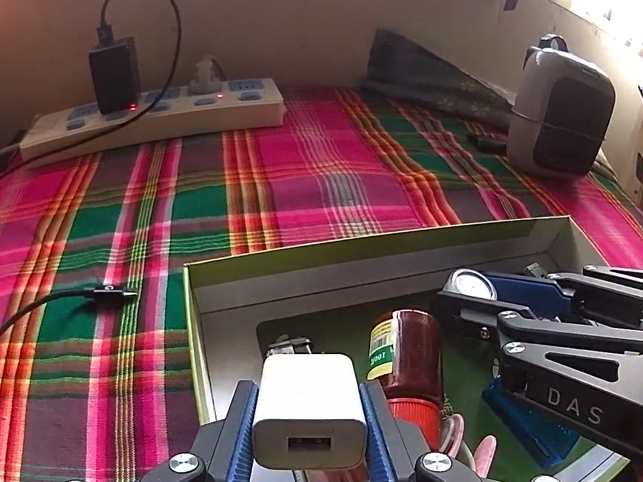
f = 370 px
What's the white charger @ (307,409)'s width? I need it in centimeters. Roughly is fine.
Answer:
3 centimeters.
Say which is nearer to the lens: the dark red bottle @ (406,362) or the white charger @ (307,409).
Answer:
The white charger.
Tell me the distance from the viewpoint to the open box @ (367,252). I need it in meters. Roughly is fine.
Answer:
0.18 meters.
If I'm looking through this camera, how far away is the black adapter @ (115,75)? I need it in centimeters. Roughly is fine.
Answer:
26 centimeters.
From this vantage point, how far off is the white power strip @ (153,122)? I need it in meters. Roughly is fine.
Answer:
0.28 meters.
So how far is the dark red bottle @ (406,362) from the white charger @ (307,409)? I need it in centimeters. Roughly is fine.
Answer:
5 centimeters.
